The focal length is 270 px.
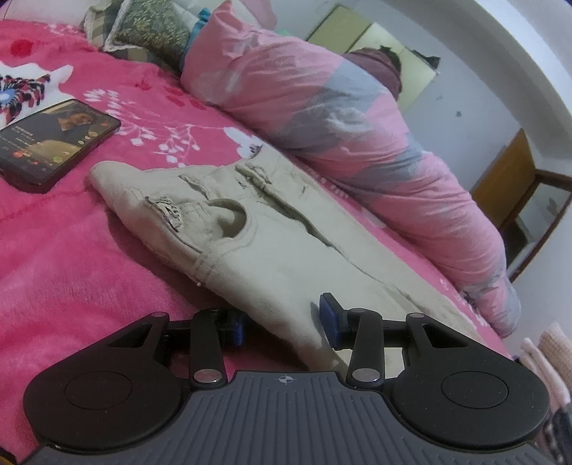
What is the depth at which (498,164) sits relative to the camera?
6.047 feet

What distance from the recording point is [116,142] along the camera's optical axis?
0.649 feet

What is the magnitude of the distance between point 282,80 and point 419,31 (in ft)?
8.247

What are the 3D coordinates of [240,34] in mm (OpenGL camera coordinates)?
(-100, 435, -451)

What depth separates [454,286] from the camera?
821mm

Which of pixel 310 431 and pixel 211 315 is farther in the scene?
pixel 211 315

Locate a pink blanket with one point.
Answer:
(61, 272)

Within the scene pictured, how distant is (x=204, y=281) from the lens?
11.2cm

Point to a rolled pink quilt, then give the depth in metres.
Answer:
(340,118), 0.554 metres

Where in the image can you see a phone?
(54, 140)

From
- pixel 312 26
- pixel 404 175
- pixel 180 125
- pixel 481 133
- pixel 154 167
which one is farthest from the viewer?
pixel 481 133

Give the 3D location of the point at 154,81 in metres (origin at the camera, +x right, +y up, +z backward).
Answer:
(-0.270, 0.317, -0.433)

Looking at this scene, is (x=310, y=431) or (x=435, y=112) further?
(x=435, y=112)

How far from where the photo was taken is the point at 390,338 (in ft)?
0.307

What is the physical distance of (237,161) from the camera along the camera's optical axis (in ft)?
1.196

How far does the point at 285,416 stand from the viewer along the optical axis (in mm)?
49

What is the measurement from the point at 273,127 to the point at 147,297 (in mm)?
562

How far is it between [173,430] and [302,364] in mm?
95

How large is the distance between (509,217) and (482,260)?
7.440 feet

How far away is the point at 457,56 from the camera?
1816 millimetres
